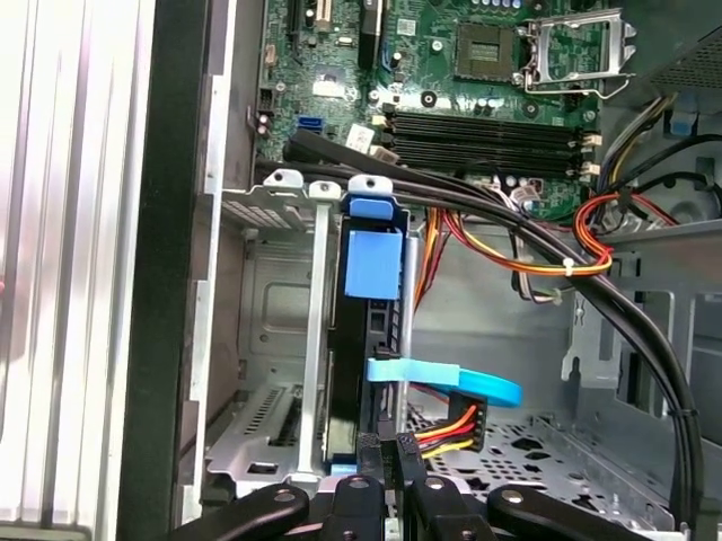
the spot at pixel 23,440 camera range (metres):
0.325
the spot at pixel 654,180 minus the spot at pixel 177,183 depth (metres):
0.175
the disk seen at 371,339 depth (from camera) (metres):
0.180
